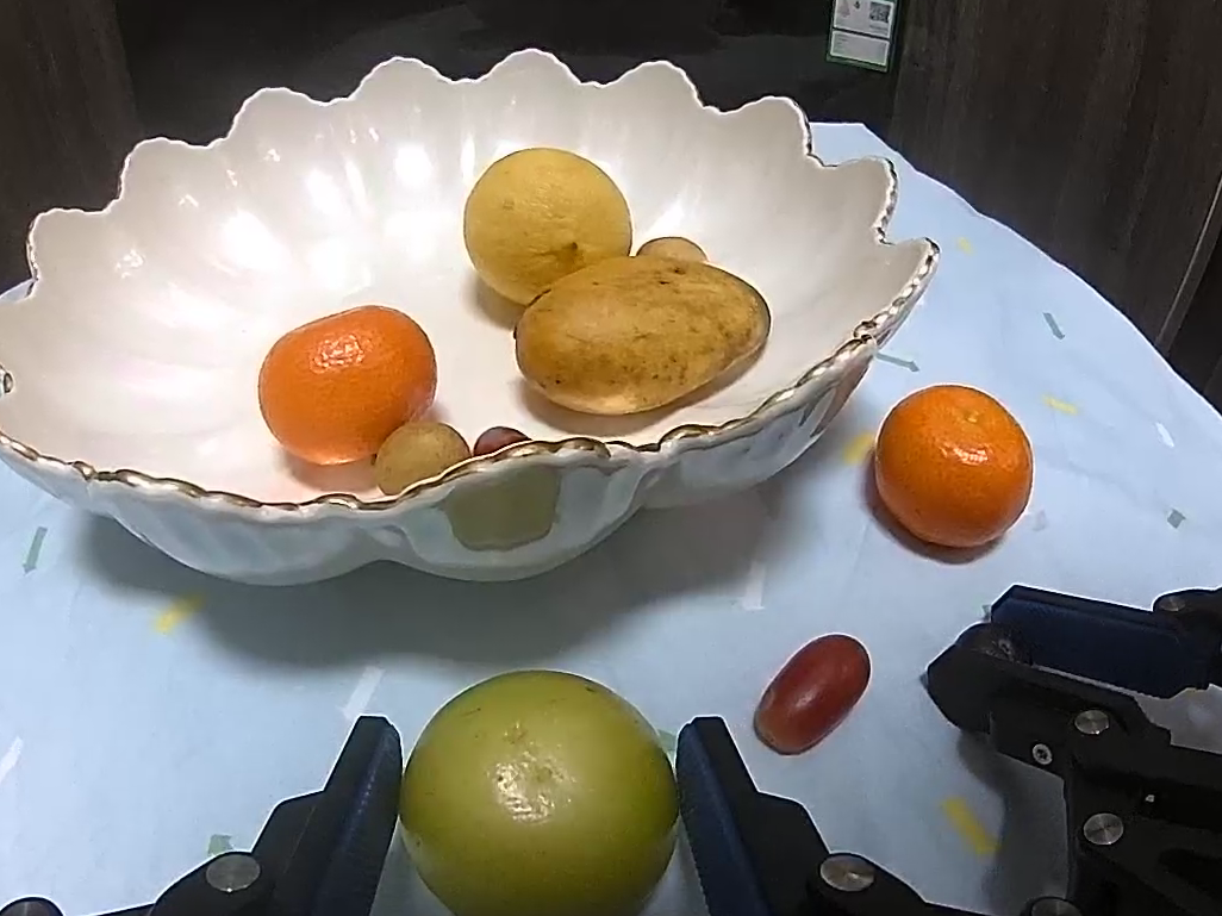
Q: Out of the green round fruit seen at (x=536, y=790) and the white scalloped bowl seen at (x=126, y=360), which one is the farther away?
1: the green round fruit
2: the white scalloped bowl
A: 2
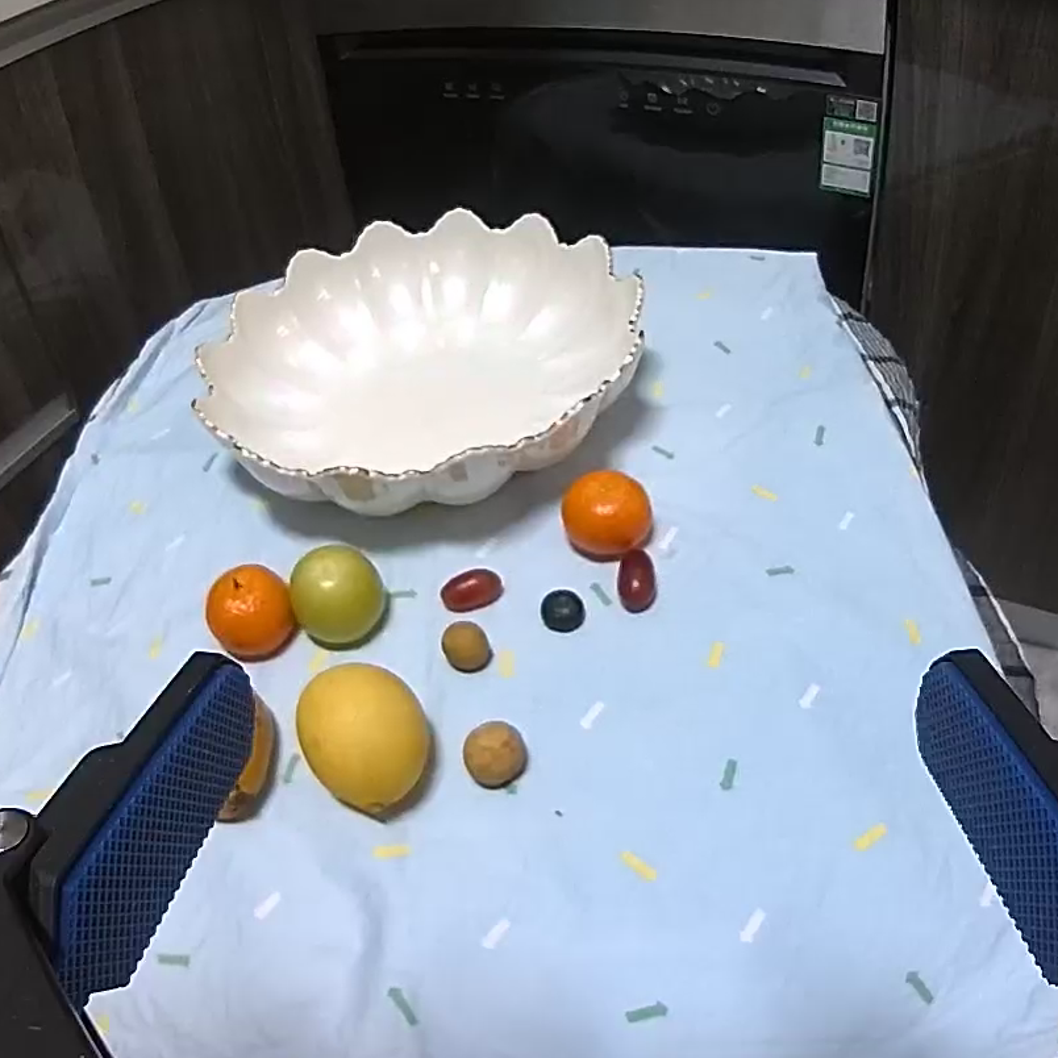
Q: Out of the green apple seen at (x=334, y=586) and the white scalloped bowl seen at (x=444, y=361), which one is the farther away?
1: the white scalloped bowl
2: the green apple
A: 1
